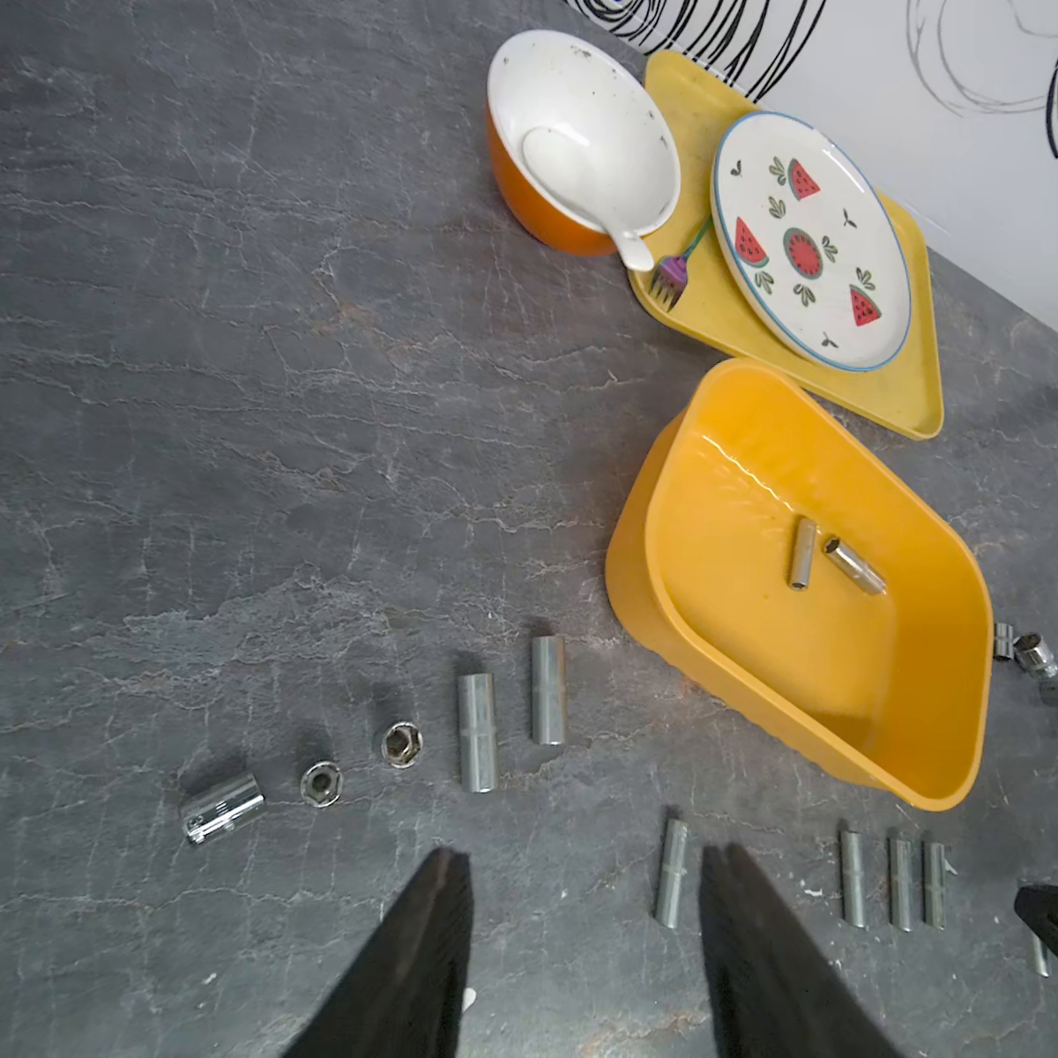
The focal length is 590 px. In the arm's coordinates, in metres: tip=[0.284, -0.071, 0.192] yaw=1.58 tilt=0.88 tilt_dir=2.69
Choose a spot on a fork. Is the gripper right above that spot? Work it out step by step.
Fork: pixel (669, 273)
Going straight down, the gripper lands at: (380, 781)
Gap right in the image ≈ 0.157 m
Gap up in the image ≈ 0.292 m
Image right, in the arm's axes = (cos(yaw), sin(yaw)) = (cos(1.58), sin(1.58)) = (-0.009, 1.000)
Image up, in the arm's axes = (-sin(yaw), cos(yaw)) = (-1.000, -0.009)
Move = gap right × image right + gap up × image up = 0.157 × (-0.009, 1.000) + 0.292 × (-1.000, -0.009) = (-0.293, 0.154) m
Target = tip + move = (0.284, -0.071) + (-0.293, 0.154) = (-0.009, 0.083) m
Distance to move = √((-0.293)² + 0.154²) = 0.331 m
Lined up (within 0.02 m)? 0.331 ≥ 0.02, so no
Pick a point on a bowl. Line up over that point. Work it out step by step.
Bowl: pixel (563, 85)
Going straight down, the gripper lands at: (380, 781)
Gap right in the image ≈ 0.062 m
Gap up in the image ≈ 0.353 m
Image right, in the arm's axes = (cos(yaw), sin(yaw)) = (cos(1.58), sin(1.58)) = (-0.009, 1.000)
Image up, in the arm's axes = (-sin(yaw), cos(yaw)) = (-1.000, -0.009)
Move = gap right × image right + gap up × image up = 0.062 × (-0.009, 1.000) + 0.353 × (-1.000, -0.009) = (-0.354, 0.059) m
Target = tip + move = (0.284, -0.071) + (-0.354, 0.059) = (-0.070, -0.012) m
Distance to move = √((-0.354)² + 0.059²) = 0.359 m
Lined up before moving (within 0.02 m)? 0.359 ≥ 0.02, so no
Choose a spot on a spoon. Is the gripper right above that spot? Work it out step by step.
Spoon: pixel (557, 160)
Going straight down, the gripper lands at: (380, 781)
Gap right in the image ≈ 0.070 m
Gap up in the image ≈ 0.330 m
Image right, in the arm's axes = (cos(yaw), sin(yaw)) = (cos(1.58), sin(1.58)) = (-0.009, 1.000)
Image up, in the arm's axes = (-sin(yaw), cos(yaw)) = (-1.000, -0.009)
Move = gap right × image right + gap up × image up = 0.070 × (-0.009, 1.000) + 0.330 × (-1.000, -0.009) = (-0.331, 0.067) m
Target = tip + move = (0.284, -0.071) + (-0.331, 0.067) = (-0.047, -0.004) m
Distance to move = √((-0.331)² + 0.067²) = 0.338 m
Lined up (within 0.02 m)? 0.338 ≥ 0.02, so no
